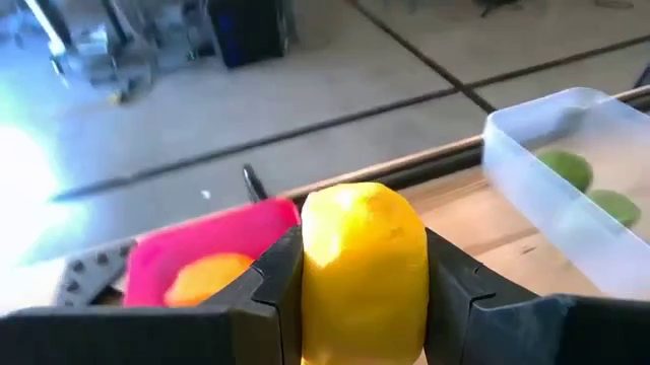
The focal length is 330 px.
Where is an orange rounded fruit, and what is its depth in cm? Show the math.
Pixel: (208, 279)
Edge pixels: (166, 301), (240, 254)
Apparent size = sqrt((240 - 166)^2 + (301 - 254)^2) = 88 px
Real size: about 5.9 cm
Depth = focal length * real size / apparent size = 330 * 5.9 / 88 = 22.1 cm
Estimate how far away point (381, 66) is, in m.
2.459
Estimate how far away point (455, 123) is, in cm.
188.0
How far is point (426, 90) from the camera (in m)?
2.153
